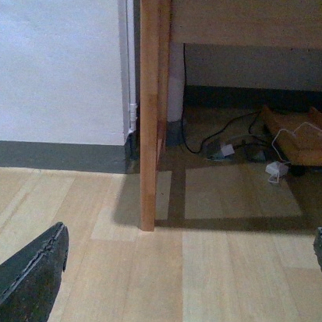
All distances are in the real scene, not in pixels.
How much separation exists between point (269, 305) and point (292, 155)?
0.636 metres

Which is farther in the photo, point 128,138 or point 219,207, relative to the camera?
point 128,138

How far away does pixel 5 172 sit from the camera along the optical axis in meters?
1.098

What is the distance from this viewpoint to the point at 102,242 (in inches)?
31.46

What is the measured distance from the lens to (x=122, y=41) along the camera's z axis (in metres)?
0.962

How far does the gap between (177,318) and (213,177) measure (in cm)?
55.0

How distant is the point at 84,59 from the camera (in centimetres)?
98.0

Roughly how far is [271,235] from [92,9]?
0.810 m

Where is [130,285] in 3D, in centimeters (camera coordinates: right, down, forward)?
(-6.8, 27.8, 68.3)

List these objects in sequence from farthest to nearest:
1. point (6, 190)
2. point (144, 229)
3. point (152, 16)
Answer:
point (6, 190), point (144, 229), point (152, 16)

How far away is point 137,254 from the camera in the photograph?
0.766 metres

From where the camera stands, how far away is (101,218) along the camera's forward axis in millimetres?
881

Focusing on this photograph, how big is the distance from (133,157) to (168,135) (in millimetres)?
207

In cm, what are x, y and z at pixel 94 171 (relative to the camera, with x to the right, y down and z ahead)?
(-24.6, 3.8, 116.0)

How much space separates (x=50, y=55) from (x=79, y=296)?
28.20 inches

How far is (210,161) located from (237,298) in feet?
1.960

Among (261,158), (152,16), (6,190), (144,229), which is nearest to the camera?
(152,16)

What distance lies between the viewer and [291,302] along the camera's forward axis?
0.648 m

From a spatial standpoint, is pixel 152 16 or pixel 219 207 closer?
pixel 152 16

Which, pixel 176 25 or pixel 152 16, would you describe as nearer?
pixel 152 16

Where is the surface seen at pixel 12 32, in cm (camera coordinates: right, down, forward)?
(-44.5, -38.4, 94.5)

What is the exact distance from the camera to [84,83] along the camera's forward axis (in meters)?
1.021

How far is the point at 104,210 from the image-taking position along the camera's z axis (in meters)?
0.912
